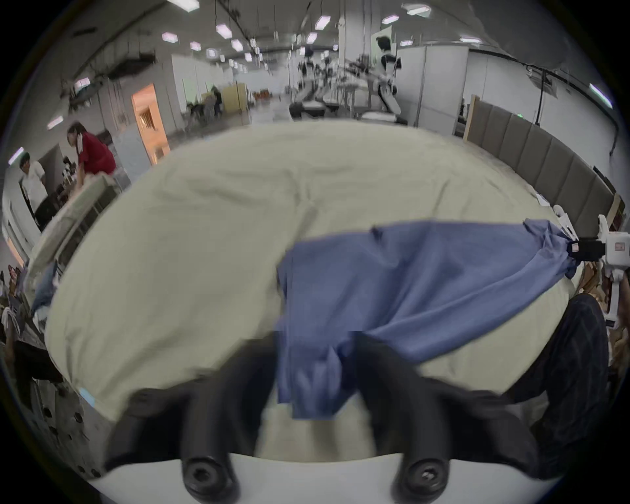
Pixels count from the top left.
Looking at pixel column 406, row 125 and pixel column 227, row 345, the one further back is pixel column 406, row 125.
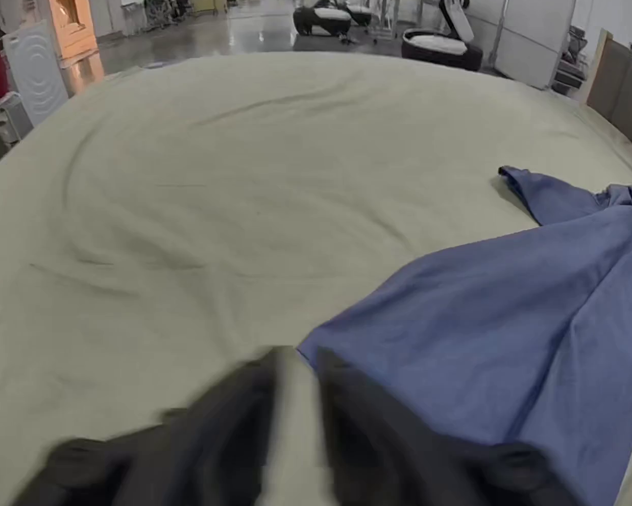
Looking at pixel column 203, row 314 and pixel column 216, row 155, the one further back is pixel column 216, row 155.
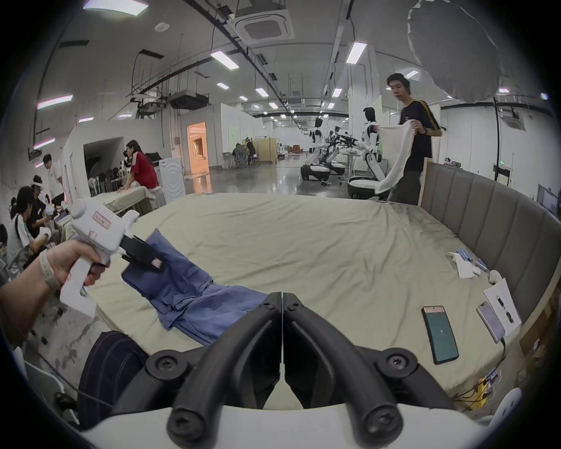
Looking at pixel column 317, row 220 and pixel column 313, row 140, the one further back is pixel column 313, row 140.
